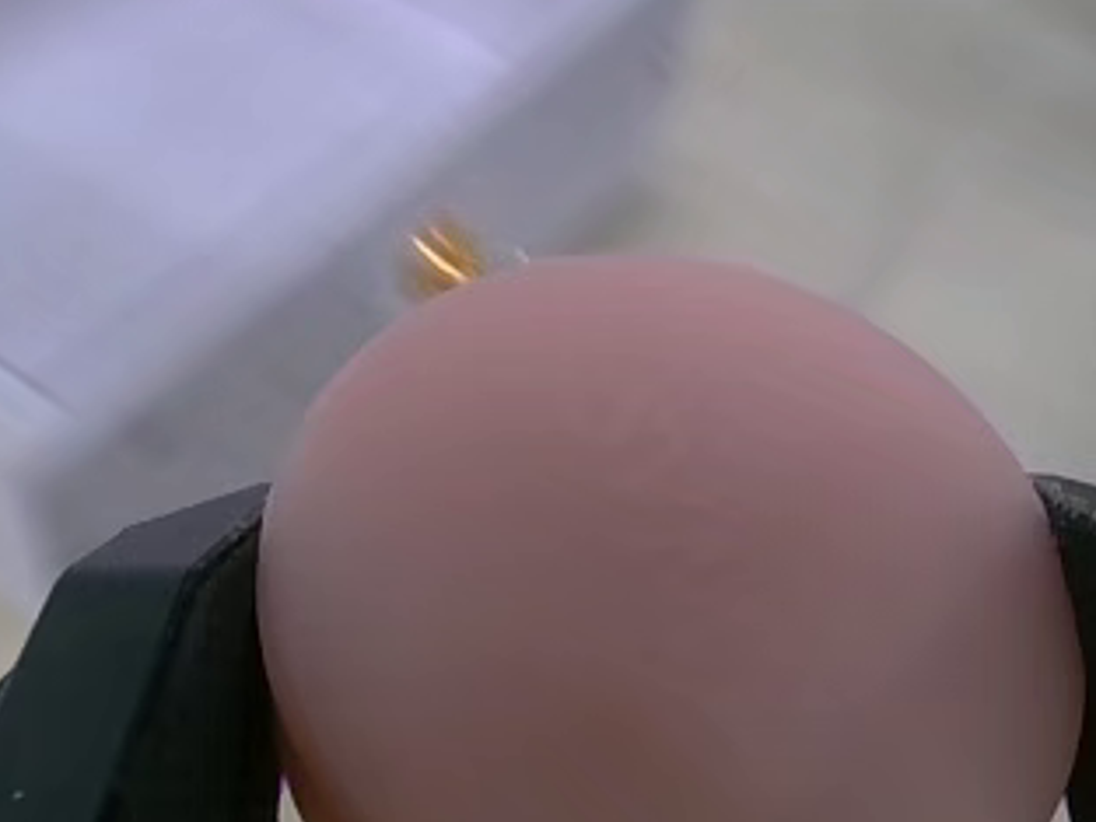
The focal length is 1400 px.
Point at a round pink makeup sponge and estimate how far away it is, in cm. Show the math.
Location: (670, 638)
Edges: (278, 715), (1062, 581)
Apparent size = √((1062 − 278)² + (715 − 581)²) = 795 px
Real size ≈ 5.1 cm
Distance = focal length × real size ÷ apparent size = 1400 × 5.1 ÷ 795 = 9.0 cm
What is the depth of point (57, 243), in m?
0.214
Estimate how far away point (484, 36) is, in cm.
25.9
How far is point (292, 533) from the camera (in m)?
0.088
